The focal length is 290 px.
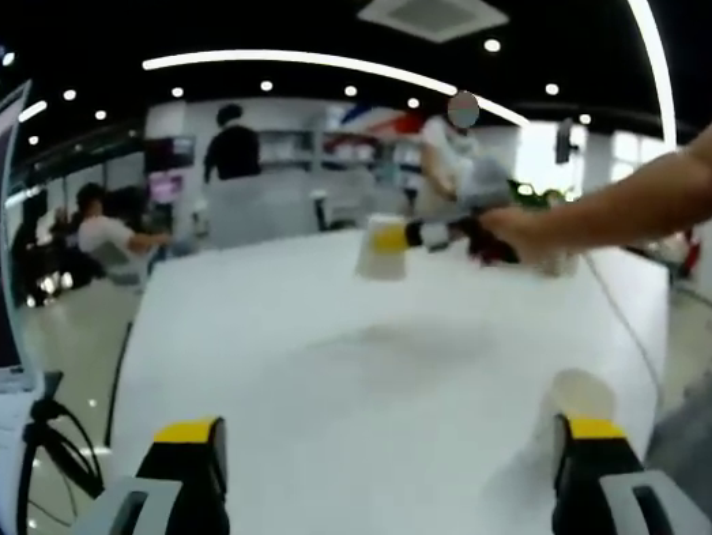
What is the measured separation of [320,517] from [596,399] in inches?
10.39

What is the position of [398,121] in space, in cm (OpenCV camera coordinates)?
(85.2, -318.1, 569.2)

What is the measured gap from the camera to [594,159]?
3730 millimetres

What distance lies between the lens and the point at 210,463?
0.07m

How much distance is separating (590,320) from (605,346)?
0.12 metres

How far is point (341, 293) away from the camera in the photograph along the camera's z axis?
635mm

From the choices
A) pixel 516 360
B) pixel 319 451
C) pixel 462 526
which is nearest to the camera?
pixel 462 526

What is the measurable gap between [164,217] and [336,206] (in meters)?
1.88

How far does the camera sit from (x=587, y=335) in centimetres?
43.9

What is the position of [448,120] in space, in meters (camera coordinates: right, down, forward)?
(0.535, -0.901, 1.529)

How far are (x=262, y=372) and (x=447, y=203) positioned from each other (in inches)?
56.16

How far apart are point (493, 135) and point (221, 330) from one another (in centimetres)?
663.5

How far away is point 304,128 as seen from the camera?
16.136 ft

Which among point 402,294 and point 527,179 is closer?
point 402,294

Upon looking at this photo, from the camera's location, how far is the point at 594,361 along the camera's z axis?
1.181ft

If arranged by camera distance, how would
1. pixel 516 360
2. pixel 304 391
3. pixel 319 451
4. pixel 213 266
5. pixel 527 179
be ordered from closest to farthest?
pixel 319 451 < pixel 304 391 < pixel 516 360 < pixel 213 266 < pixel 527 179

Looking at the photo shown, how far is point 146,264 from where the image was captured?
1647 mm

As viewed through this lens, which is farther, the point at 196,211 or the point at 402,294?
the point at 196,211

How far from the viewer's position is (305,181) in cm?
117.7

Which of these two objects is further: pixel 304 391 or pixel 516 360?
pixel 516 360

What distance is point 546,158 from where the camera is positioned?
4.48 metres

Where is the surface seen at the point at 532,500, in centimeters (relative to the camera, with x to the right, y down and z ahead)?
(16.7, 21.9, 16.9)

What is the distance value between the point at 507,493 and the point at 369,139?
606.4 cm
